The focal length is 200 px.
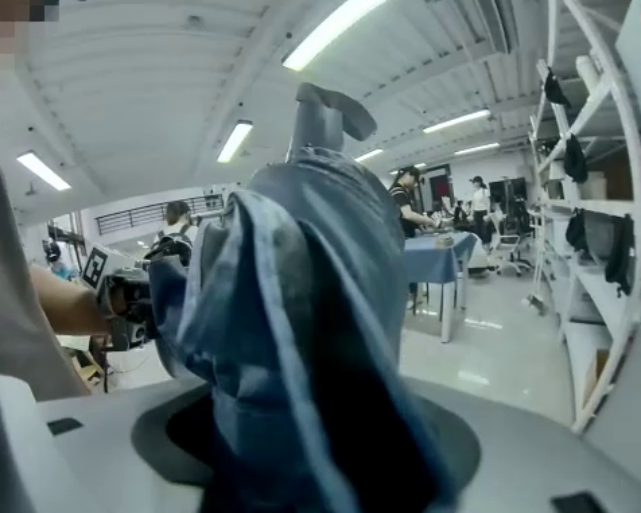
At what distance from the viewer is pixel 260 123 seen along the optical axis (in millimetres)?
2785

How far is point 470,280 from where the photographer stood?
2531 mm

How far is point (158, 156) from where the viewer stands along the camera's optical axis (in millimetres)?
2639

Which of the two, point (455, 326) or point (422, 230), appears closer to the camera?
point (455, 326)

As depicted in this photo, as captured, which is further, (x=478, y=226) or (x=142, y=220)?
(x=142, y=220)

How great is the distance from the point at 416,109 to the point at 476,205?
6.972 feet

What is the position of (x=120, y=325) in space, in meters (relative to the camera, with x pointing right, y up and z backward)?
(-0.267, -0.088, -0.190)

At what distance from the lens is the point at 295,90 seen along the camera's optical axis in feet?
7.330

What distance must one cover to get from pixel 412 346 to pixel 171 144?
4.034m

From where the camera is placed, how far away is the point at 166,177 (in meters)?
3.429

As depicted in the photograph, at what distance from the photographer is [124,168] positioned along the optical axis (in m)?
2.462

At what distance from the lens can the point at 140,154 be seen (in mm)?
2333

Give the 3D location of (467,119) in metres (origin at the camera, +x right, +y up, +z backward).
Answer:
(2.462, 2.299, -2.694)

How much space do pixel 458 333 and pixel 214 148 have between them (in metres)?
4.040

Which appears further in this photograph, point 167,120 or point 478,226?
point 478,226

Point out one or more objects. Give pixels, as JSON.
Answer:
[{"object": "umbrella", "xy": [299, 318]}]

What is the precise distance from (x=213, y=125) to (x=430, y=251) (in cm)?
294.1

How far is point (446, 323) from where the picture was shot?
1417 millimetres
